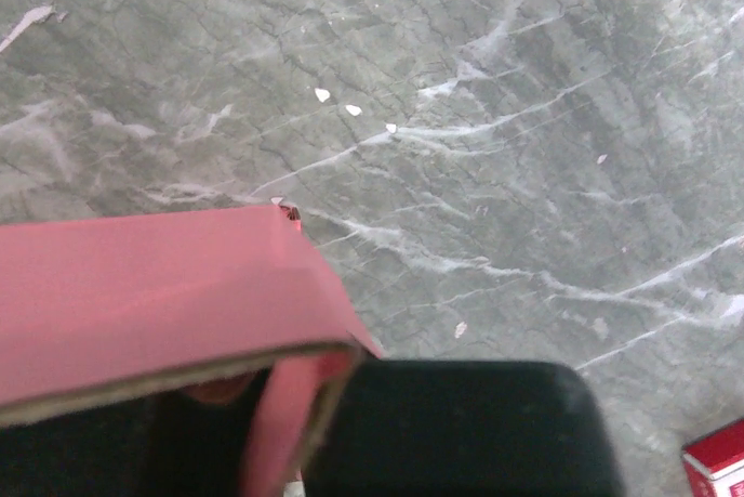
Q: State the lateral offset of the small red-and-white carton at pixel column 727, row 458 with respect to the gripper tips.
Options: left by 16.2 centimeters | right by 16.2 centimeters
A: right by 16.2 centimeters
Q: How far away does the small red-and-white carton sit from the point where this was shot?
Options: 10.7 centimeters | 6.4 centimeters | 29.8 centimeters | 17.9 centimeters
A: 17.9 centimeters
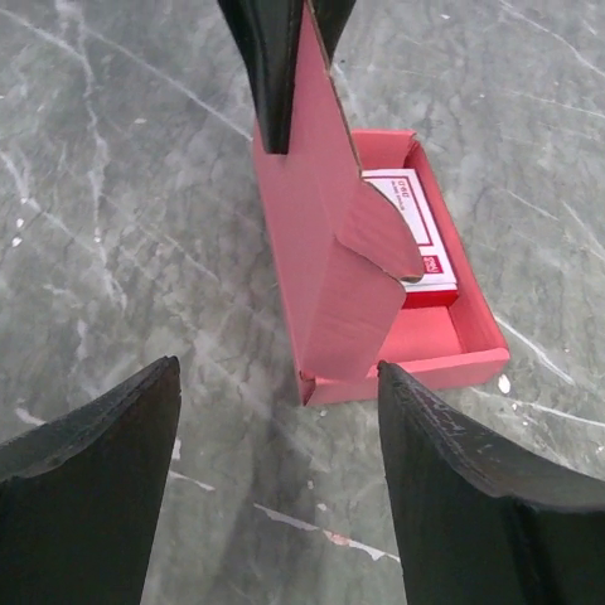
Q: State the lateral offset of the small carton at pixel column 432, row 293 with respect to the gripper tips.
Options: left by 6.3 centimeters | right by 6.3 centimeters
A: right by 6.3 centimeters
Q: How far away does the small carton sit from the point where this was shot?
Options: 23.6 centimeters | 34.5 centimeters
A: 23.6 centimeters
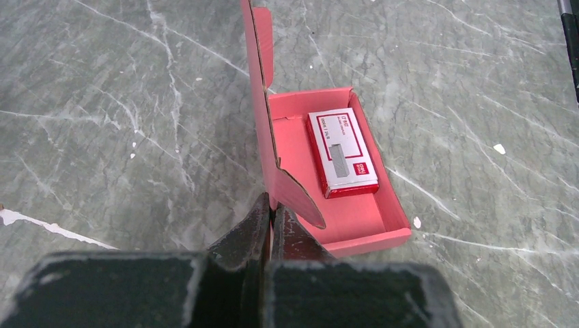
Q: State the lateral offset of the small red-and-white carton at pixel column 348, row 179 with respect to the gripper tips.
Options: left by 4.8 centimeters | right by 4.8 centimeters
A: right by 4.8 centimeters
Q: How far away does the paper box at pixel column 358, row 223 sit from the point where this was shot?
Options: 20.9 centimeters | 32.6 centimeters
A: 20.9 centimeters
